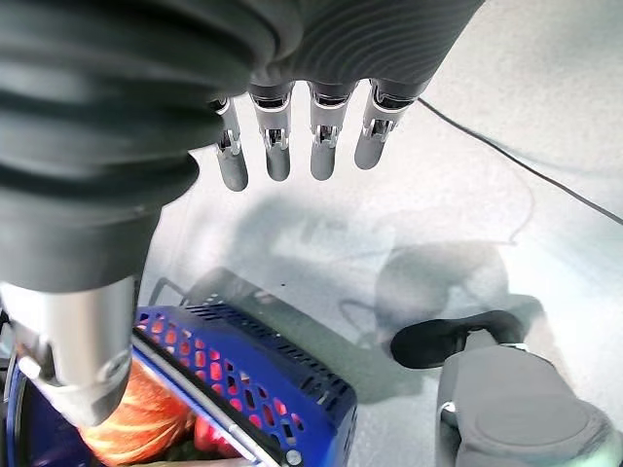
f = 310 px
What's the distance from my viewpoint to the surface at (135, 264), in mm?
61 mm, roughly.
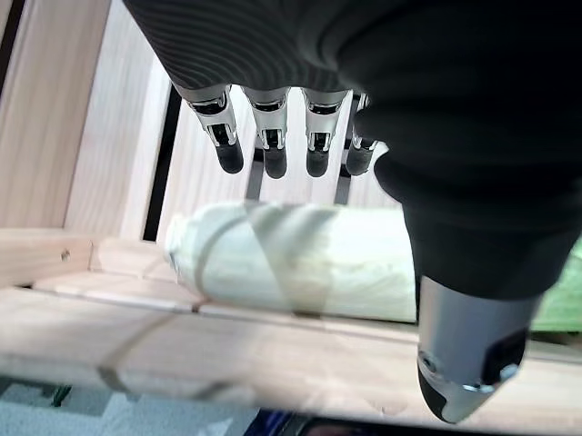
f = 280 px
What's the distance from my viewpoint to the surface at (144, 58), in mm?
232 mm, roughly.
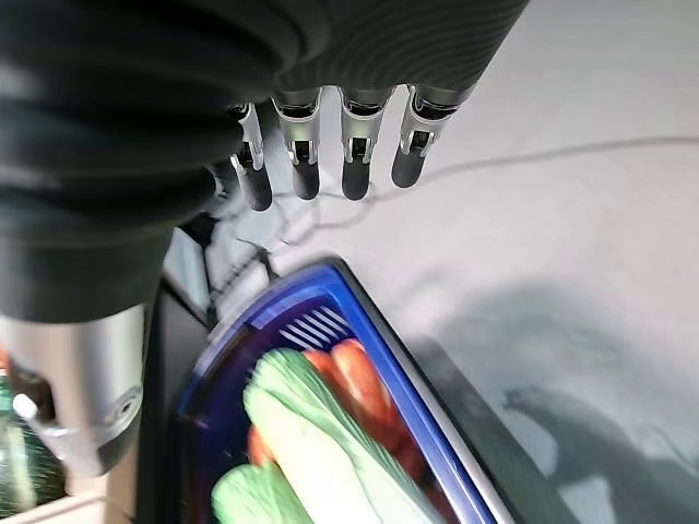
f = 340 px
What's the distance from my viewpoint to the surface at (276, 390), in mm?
322 mm, roughly.
